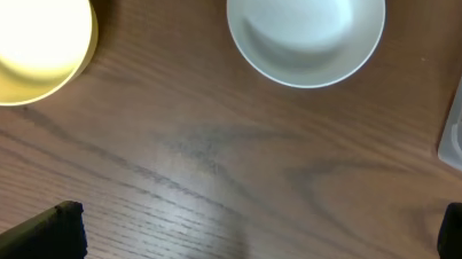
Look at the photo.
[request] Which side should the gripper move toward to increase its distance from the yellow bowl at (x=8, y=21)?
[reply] Right
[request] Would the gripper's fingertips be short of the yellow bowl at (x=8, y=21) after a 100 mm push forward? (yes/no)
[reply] Yes
